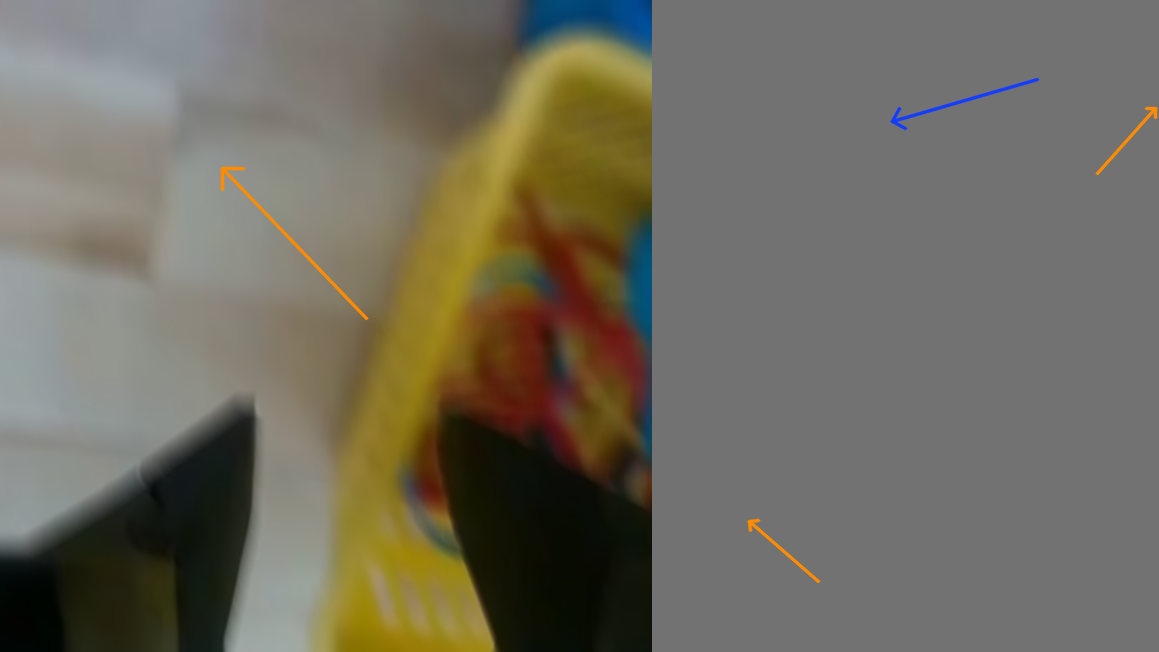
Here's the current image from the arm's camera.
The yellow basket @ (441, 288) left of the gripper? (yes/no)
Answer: No.
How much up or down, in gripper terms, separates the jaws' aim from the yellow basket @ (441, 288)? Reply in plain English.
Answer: The up/down move of the end effector in its own frame that lines it up with the yellow basket @ (441, 288) is 2.8 cm up.
